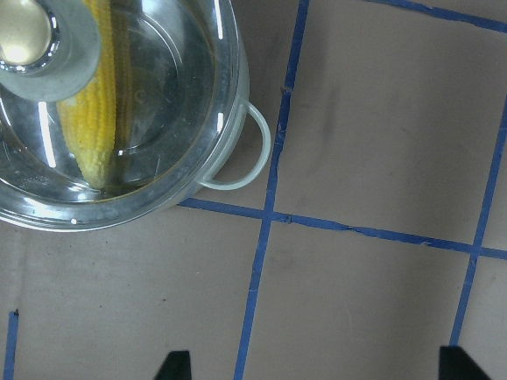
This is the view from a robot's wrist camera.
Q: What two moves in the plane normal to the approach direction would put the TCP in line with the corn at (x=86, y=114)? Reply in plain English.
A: Just 16.8 centimeters left and 11.9 centimeters up.
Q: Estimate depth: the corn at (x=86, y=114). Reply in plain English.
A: Close to 32.1 centimeters.
